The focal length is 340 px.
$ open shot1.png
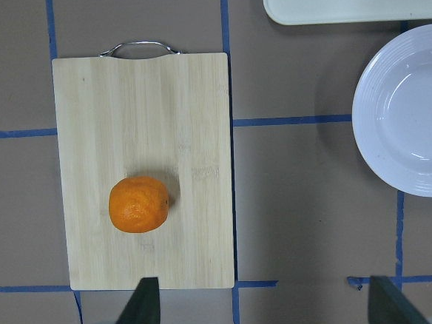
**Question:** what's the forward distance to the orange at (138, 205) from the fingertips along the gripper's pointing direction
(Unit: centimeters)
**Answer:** 26.3

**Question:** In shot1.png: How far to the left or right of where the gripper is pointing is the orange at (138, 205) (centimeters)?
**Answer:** left: 13.1

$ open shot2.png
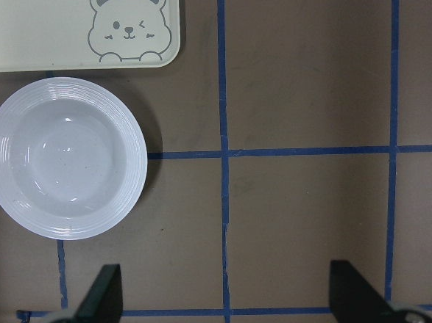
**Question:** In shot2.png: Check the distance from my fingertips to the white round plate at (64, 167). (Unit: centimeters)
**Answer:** 38.9

